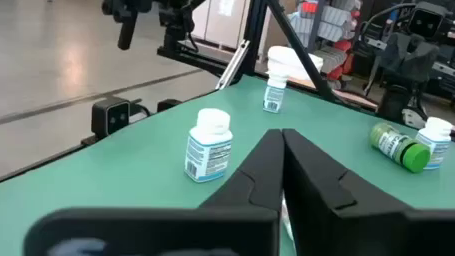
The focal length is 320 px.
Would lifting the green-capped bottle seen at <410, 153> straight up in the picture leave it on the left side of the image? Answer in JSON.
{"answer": "no"}

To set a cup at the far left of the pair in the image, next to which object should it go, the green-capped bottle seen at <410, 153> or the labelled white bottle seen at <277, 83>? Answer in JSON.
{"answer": "the labelled white bottle"}

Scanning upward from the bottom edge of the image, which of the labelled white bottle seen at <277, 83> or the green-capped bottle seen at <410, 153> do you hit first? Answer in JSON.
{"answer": "the green-capped bottle"}

